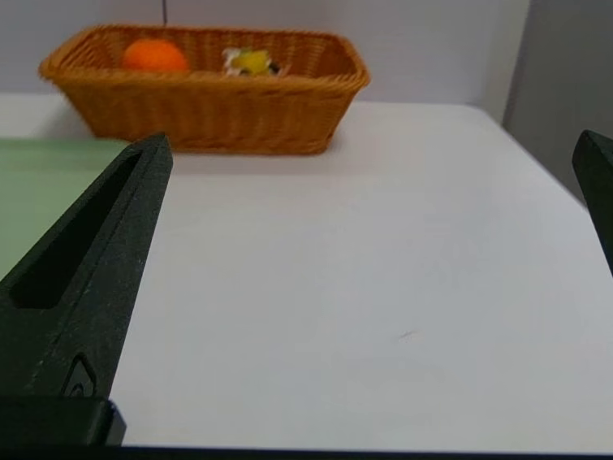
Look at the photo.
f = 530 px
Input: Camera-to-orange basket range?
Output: 479 mm
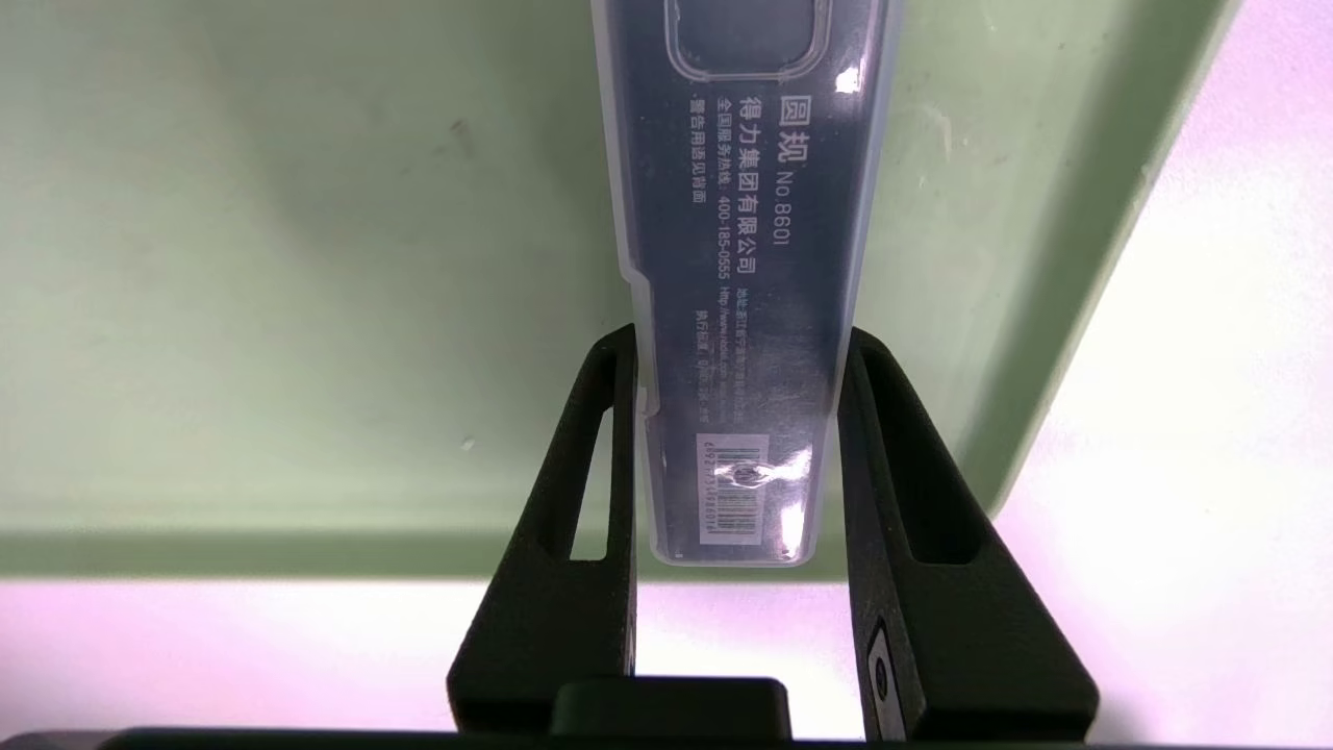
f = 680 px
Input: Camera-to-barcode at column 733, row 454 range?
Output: 119 mm
